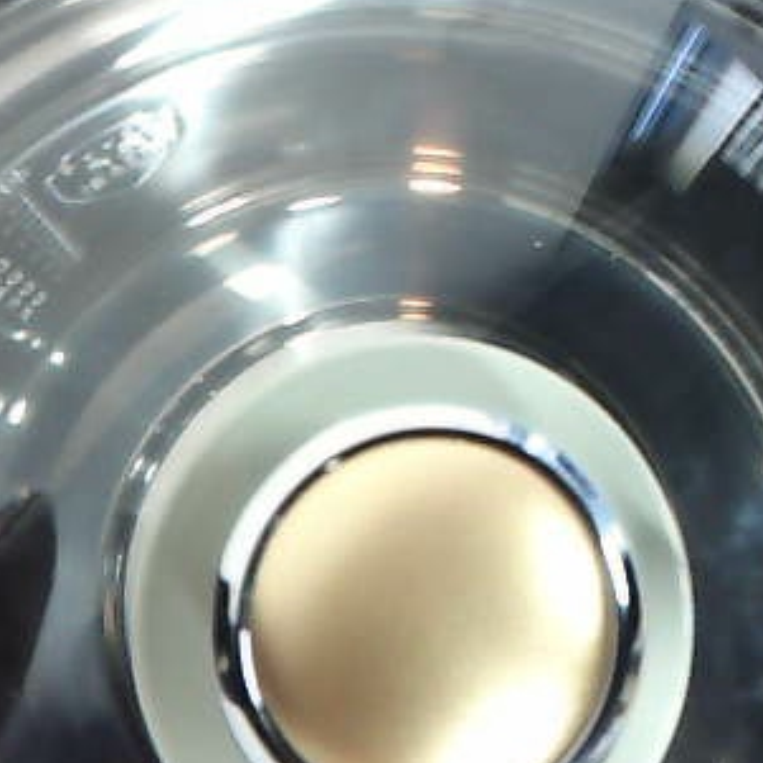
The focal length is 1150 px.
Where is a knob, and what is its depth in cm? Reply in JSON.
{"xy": [427, 624], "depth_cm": 12.9}
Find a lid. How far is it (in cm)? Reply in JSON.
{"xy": [378, 191], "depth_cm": 21.9}
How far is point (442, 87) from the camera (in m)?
0.21
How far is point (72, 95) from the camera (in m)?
0.19
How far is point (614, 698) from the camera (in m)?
0.13
